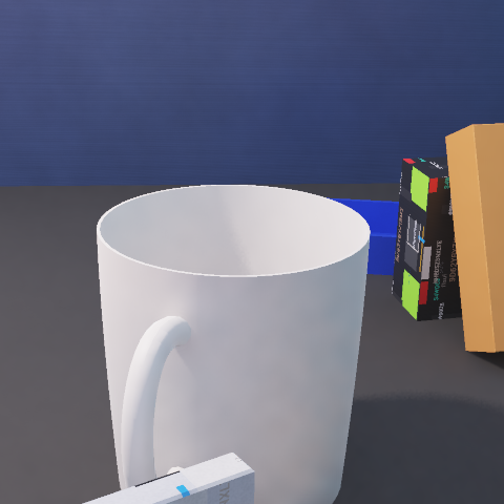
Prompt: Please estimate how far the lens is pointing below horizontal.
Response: 21 degrees

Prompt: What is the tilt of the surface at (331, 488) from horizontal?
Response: 86 degrees

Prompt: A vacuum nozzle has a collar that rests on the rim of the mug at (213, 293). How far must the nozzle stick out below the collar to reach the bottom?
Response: 10.0 cm

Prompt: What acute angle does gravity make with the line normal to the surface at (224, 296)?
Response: 89 degrees

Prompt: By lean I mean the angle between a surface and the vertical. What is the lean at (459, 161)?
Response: 0 degrees

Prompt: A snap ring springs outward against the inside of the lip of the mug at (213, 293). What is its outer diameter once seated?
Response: 9.5 cm

